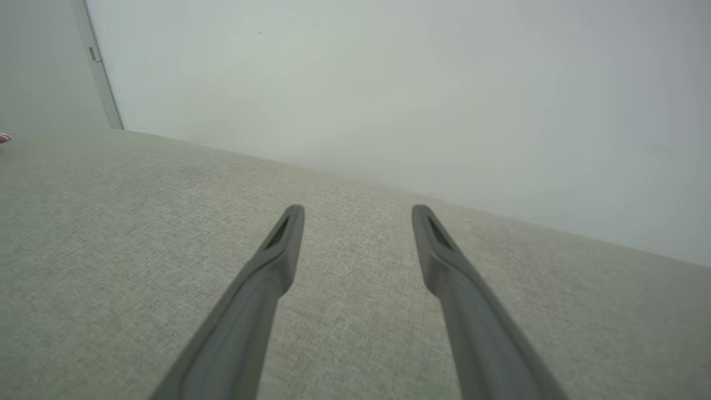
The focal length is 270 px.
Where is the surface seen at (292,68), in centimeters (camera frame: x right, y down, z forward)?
(-11.7, -24.4, 50.9)

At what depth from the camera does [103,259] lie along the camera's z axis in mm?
168

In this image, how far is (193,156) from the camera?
13.95 inches

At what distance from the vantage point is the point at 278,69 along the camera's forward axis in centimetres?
52.0

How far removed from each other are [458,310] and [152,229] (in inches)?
8.70

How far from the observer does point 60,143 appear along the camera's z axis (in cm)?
36.5

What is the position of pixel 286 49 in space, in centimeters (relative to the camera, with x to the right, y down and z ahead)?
(-12.6, -27.5, 49.7)

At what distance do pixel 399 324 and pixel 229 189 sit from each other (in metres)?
0.21

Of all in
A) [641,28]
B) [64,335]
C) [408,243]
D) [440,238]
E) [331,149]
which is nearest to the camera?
[440,238]

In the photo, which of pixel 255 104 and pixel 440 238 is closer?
pixel 440 238

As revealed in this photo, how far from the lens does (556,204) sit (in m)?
0.42

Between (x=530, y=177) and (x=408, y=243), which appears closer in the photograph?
(x=408, y=243)

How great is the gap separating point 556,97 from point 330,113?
359mm

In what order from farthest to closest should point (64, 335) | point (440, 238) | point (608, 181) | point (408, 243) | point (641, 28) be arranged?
1. point (608, 181)
2. point (641, 28)
3. point (408, 243)
4. point (64, 335)
5. point (440, 238)

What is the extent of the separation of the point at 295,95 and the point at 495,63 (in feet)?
1.15

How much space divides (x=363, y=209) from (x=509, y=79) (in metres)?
0.31

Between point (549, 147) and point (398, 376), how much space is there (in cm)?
41.6

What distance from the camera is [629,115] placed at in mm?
340

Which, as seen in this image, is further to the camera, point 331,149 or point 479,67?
point 331,149

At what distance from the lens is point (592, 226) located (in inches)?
16.15

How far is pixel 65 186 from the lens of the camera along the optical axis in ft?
0.81

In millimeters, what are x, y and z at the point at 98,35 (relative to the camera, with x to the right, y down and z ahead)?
(-688, -434, 680)

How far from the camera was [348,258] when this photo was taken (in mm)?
188
